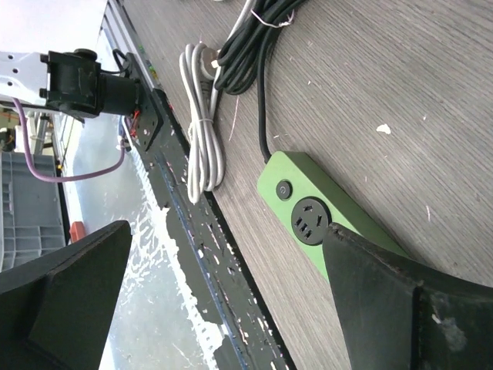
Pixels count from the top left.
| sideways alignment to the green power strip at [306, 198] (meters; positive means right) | 0.06 |
